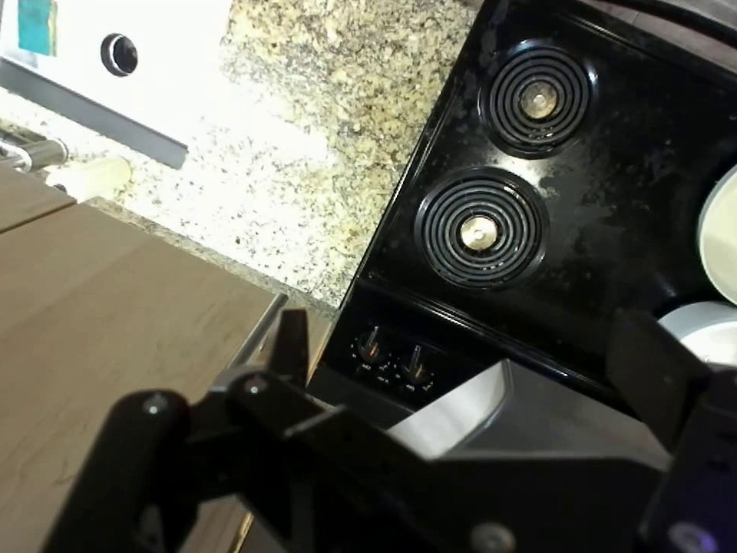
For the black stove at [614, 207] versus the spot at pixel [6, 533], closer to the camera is the spot at pixel [6, 533].
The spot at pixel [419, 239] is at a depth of 40.2 inches.
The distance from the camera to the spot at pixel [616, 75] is 34.9 inches.
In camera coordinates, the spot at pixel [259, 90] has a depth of 40.2 inches.
